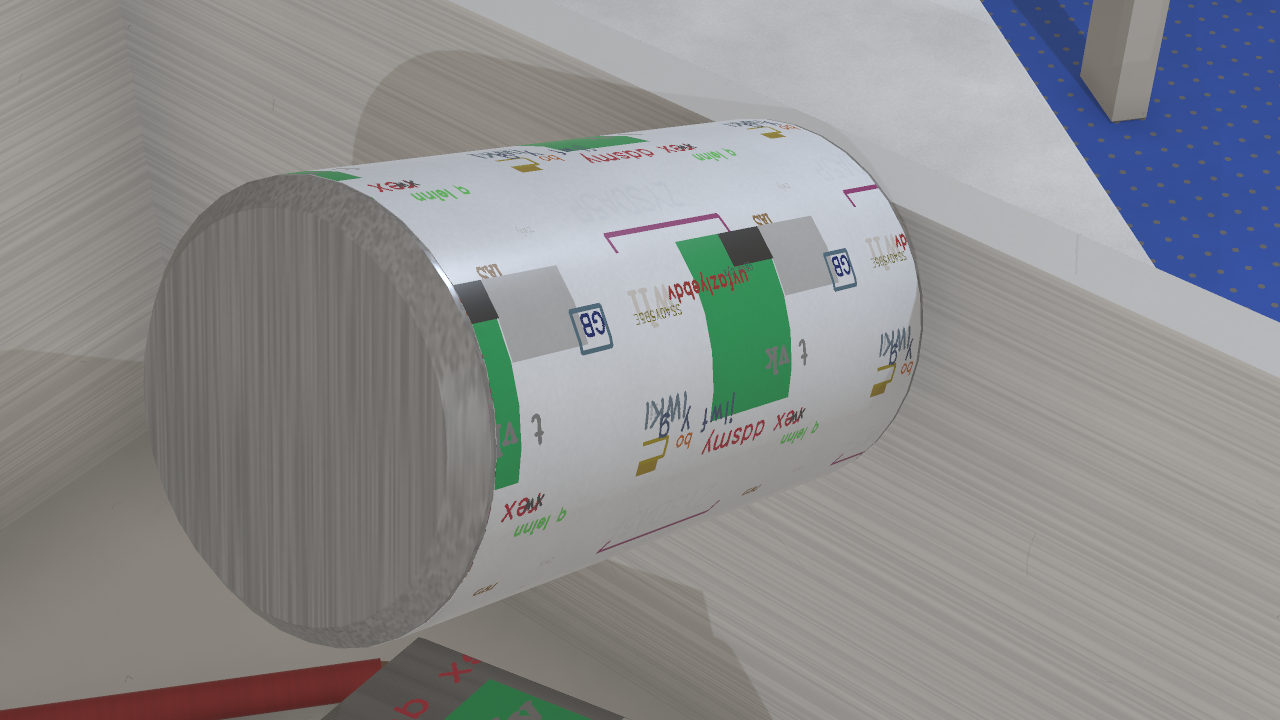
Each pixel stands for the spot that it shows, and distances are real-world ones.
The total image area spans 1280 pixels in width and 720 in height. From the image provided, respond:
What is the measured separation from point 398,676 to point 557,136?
0.363ft

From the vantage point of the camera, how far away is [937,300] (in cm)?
37.3

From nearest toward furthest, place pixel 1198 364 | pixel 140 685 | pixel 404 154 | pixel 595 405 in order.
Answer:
pixel 595 405 → pixel 1198 364 → pixel 404 154 → pixel 140 685

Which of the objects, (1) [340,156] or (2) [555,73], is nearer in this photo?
(2) [555,73]

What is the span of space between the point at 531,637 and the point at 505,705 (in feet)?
0.365

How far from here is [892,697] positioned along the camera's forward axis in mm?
440

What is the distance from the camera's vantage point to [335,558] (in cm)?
28.6

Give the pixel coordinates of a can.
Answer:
(517, 362)

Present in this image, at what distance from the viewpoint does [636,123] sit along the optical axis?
399 millimetres

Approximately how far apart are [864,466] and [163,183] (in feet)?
0.680

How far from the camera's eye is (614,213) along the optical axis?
0.307 meters

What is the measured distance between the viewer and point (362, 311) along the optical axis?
0.276m

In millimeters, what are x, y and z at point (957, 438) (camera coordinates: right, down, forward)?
(58, 14, 387)

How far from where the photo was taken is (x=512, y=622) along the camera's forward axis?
1.693 ft

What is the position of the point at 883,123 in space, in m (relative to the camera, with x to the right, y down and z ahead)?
(0.079, -0.077, 0.687)

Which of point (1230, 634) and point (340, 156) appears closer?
point (1230, 634)

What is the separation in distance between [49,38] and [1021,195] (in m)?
0.309

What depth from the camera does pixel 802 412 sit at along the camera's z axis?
1.102 feet
